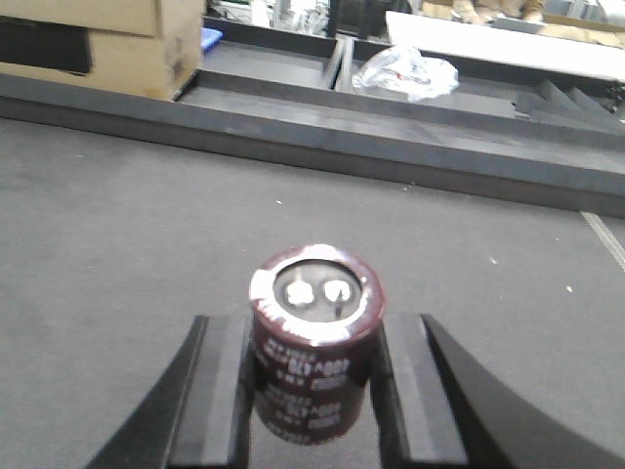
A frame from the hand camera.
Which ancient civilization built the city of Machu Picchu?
The Inca civilization built Machu Picchu.
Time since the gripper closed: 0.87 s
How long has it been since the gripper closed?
0.87 s
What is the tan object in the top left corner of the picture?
A cardboard box
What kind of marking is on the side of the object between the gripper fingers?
Small printed lettering
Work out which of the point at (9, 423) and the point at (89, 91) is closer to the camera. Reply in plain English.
The closer one is the point at (9, 423).
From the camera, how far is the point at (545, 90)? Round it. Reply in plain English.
1.67 m.
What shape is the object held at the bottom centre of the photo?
It is a short cylinder with a round, flat end.
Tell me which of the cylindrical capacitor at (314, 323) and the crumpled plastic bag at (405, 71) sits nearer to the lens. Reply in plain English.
That's the cylindrical capacitor.
